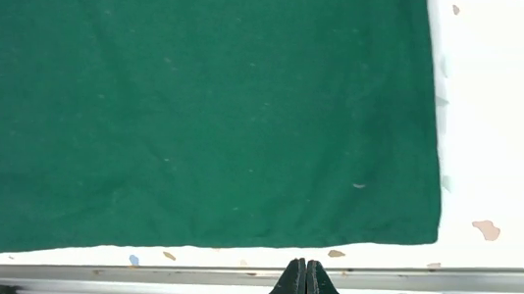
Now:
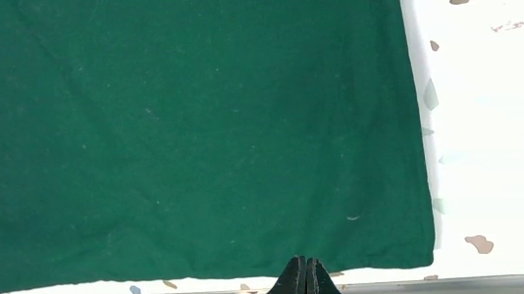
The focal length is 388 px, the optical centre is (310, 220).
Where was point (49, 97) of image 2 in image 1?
[74, 41]
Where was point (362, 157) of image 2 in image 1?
[373, 121]
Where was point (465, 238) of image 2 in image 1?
[472, 223]
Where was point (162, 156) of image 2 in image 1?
[176, 110]
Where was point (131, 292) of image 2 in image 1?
[130, 262]
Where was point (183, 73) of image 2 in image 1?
[206, 23]
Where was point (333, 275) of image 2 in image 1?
[333, 254]
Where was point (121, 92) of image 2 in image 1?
[143, 39]
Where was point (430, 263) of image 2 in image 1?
[434, 240]
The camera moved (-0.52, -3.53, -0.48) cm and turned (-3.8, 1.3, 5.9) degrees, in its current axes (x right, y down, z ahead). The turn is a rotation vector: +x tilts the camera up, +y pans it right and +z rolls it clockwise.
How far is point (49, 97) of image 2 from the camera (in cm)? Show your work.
Match in image 1: (74, 41)
Lens distortion: small
Corrected for the turn = (74, 41) rotated by (3.8, -1.3, -5.9) degrees = (35, 33)
Parallax in y = 33 - 97 = -64 px
Pixels from centre = 33 - 220 = -187 px
Depth = (focal length × move down - pixels from centre × move ahead) / parallax = (388 × (-3.53) - (-187) × (-0.48)) / (-64) = (-1369.64 - 89.76) / (-64) = -1459.4 / (-64) = 22.8 cm
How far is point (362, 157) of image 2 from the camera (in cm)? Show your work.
Match in image 1: (373, 121)
Lens distortion: small
Corrected for the turn = (373, 121) rotated by (3.8, -1.3, -5.9) degrees = (353, 88)
Parallax in y = 88 - 157 = -69 px
Pixels from centre = 88 - 220 = -132 px
Depth = (focal length × move down - pixels from centre × move ahead) / parallax = (388 × (-3.53) - (-132) × (-0.48)) / (-69) = (-1369.64 - 63.36) / (-69) = -1433 / (-69) = 20.8 cm
